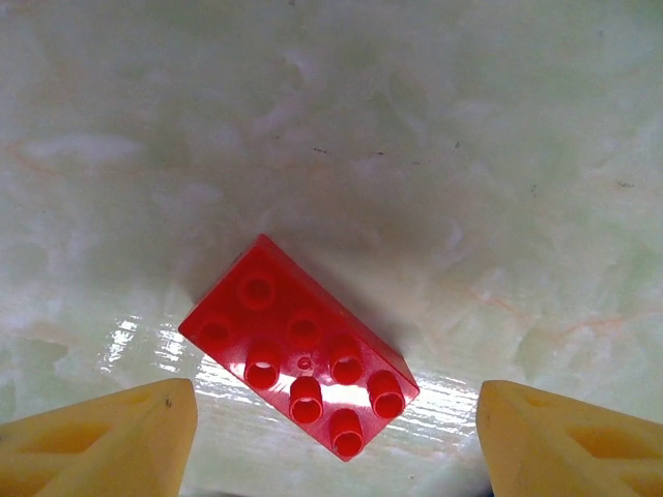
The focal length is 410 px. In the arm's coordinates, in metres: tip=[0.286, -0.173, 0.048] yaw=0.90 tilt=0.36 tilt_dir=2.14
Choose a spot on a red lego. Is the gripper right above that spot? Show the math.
Red lego: pixel (299, 347)
Going straight down, the gripper lands at: (329, 348)
Offset right in the image ~ -0.008 m
Offset up in the image ~ 0.001 m
Image right, in the arm's axes = (cos(yaw), sin(yaw)) = (cos(0.90), sin(0.90)) = (0.622, 0.783)
Image up, in the arm's axes = (-sin(yaw), cos(yaw)) = (-0.783, 0.622)
Move = offset right * image right + offset up * image up = -0.008 * (0.622, 0.783) + 0.001 * (-0.783, 0.622) = (-0.006, -0.006) m
Goal = tip + move = (0.286, -0.173) + (-0.006, -0.006) = (0.280, -0.179) m
Length of the move = sqrt((-0.006)**2 + (-0.006)**2) = 0.008 m
Lined up (within 0.02 m)? 0.008 < 0.02, so yes
